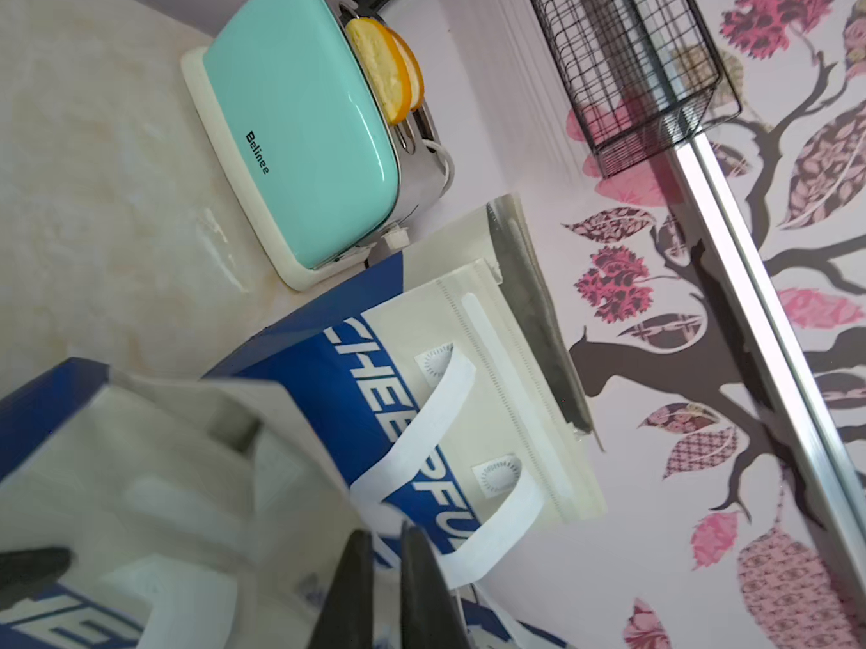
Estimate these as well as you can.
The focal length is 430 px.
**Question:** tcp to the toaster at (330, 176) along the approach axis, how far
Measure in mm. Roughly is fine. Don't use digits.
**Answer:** three hundred seventy-six millimetres

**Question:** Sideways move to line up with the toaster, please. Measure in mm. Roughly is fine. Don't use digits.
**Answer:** fifty-eight millimetres left

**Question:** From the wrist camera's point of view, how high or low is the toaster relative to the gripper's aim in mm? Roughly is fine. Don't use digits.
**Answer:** five millimetres up

